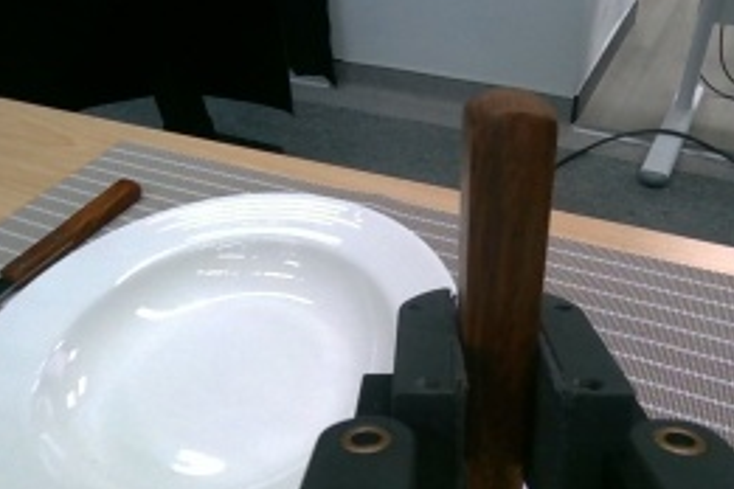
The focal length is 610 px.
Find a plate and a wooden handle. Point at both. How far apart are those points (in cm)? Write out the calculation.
Plate: pixel (158, 377), depth ≈ 28.2 cm
Wooden handle: pixel (99, 212), depth ≈ 37.7 cm
Offset across the image ≈ 12.2 cm
Depth offset = 37.7 − 28.2 = 9.5 cm
Distance = √(offset across the image² + depth offset²) = √(12.2² + 9.5²) = 15.5 cm
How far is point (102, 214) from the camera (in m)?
0.38
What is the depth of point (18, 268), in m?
0.34
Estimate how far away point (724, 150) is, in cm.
155.4
